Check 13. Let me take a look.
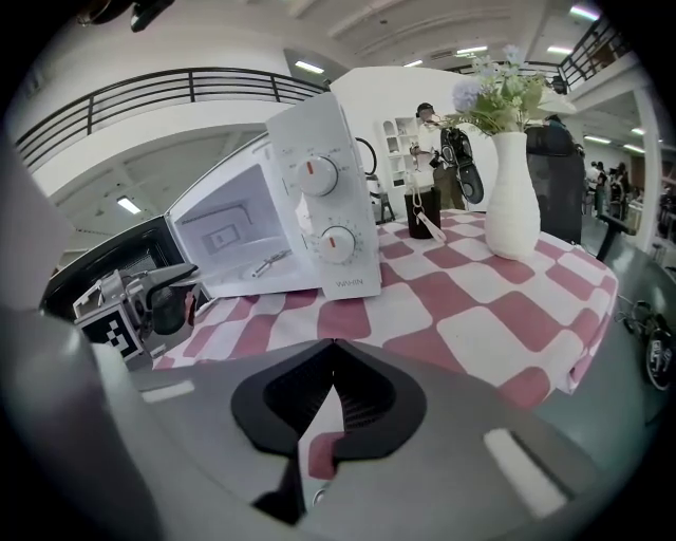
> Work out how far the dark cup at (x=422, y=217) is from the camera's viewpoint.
32.1 cm
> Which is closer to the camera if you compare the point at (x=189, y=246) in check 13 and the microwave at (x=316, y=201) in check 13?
the microwave at (x=316, y=201) in check 13
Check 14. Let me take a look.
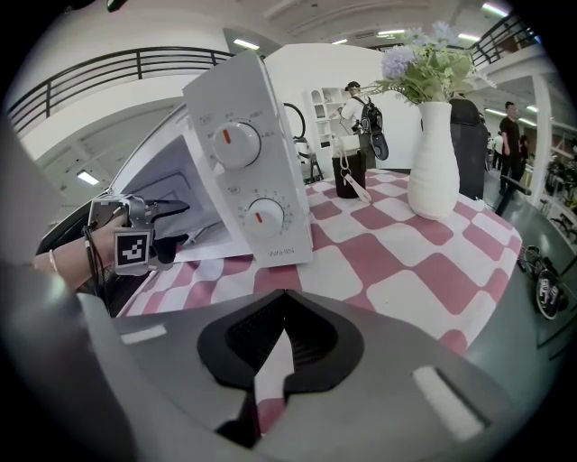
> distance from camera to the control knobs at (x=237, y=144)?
9.4 cm
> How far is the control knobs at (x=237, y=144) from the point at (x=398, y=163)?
319.4 cm
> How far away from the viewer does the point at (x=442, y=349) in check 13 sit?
13.1 cm
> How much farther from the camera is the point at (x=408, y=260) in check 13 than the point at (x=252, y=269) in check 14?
6.9 cm
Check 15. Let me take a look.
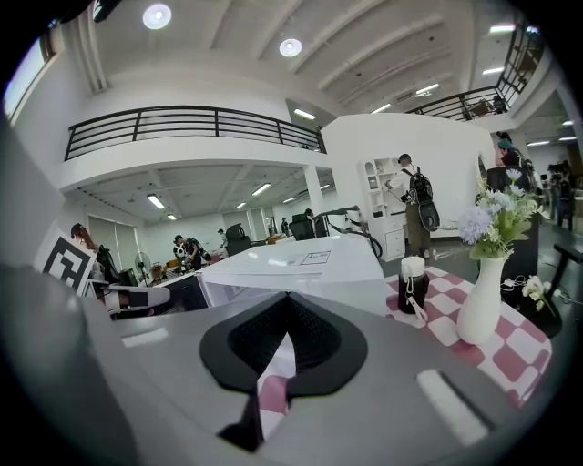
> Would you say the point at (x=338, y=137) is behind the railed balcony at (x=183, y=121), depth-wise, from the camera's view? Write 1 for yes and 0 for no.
1
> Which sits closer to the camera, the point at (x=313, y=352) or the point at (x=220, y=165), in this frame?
the point at (x=313, y=352)
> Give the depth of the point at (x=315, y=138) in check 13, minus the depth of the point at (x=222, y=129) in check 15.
-190.2 cm
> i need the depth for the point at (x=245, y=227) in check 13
49.4 cm
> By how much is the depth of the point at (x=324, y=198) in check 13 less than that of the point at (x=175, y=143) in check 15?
138.3 cm
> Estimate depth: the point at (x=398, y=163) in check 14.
210.6 cm
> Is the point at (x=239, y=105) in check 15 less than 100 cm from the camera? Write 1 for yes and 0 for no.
0
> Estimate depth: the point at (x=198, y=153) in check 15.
175.9 cm
